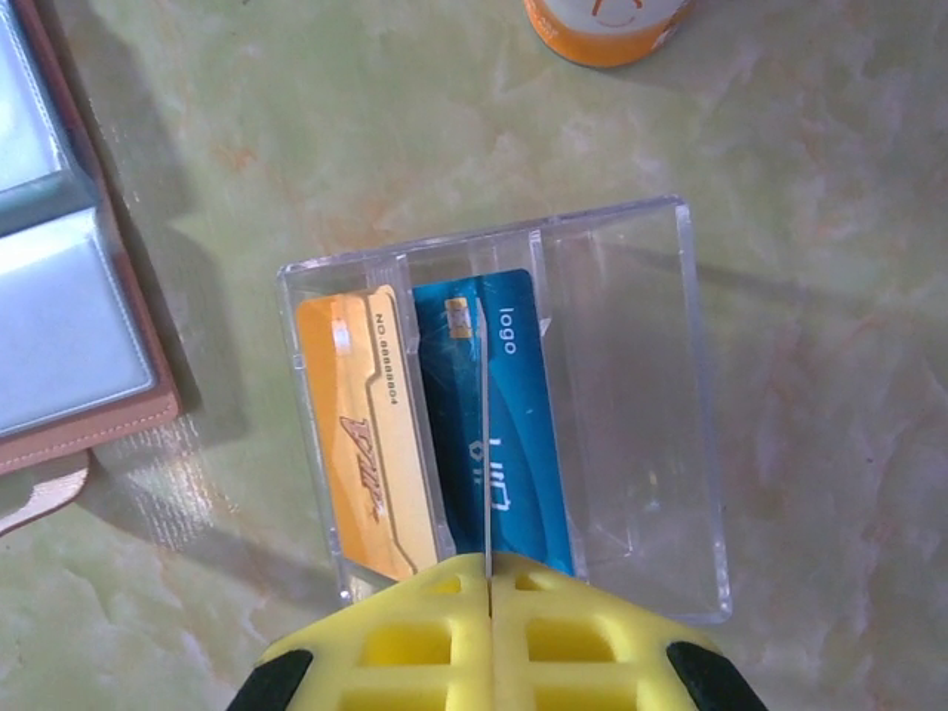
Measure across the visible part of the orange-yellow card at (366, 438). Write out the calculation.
Actual size ≈ 8.6 cm
Edges: (342, 294), (390, 576)
Size in pixels = √((390 - 342)² + (576 - 294)²) = 286 px
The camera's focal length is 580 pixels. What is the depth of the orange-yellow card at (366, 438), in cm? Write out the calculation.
Distance = focal length · actual size / size in pixels = 580 · 8.6 / 286 = 17.4 cm
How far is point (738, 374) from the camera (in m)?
0.20
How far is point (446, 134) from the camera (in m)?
0.19
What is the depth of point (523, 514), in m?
0.15
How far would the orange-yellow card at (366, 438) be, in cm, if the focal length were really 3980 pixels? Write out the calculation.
Distance = focal length · actual size / size in pixels = 3980 · 8.6 / 286 = 119.7 cm
